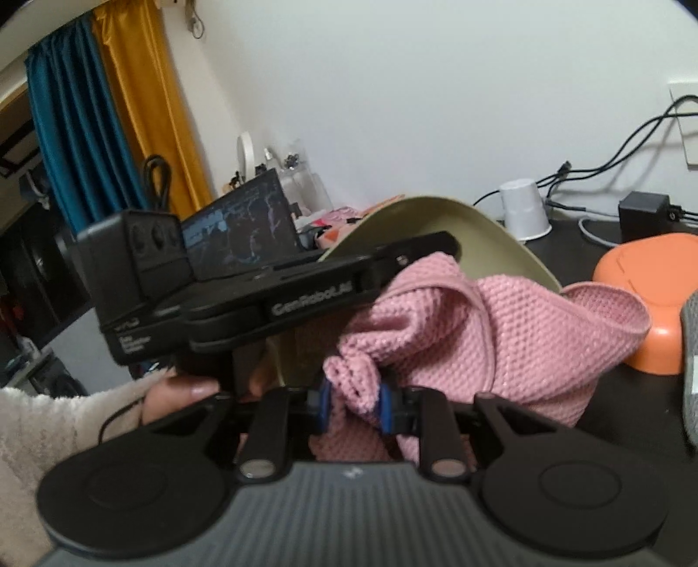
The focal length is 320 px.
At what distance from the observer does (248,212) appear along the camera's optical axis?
25.48 inches

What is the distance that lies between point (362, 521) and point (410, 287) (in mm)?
92

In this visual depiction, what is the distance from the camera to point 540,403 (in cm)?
11.8

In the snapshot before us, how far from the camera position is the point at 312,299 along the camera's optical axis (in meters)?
0.138

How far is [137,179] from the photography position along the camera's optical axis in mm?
1028

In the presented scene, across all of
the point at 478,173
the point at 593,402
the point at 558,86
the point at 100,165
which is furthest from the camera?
the point at 100,165

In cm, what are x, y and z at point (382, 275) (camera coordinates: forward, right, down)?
(15.3, 1.5, -1.0)

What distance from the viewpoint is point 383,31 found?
0.451m

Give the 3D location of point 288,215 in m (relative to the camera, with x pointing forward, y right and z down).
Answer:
(0.617, -0.124, -0.159)

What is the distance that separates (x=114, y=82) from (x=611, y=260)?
1.909m

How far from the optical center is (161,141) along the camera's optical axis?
1.122 meters

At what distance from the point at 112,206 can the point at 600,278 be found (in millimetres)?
1435

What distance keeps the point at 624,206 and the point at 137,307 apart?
0.451 meters

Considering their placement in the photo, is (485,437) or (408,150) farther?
(408,150)

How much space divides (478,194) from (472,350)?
49.0cm

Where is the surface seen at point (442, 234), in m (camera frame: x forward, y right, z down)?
(0.190, 0.055, -0.038)

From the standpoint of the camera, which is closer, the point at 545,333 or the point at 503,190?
the point at 545,333

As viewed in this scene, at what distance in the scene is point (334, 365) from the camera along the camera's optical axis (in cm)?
11.7

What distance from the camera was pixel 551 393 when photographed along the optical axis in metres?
0.112

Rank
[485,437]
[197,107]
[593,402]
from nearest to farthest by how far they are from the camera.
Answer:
[485,437] < [593,402] < [197,107]

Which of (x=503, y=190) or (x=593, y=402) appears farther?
(x=503, y=190)

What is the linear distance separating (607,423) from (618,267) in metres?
0.130

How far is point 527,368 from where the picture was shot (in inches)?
4.56
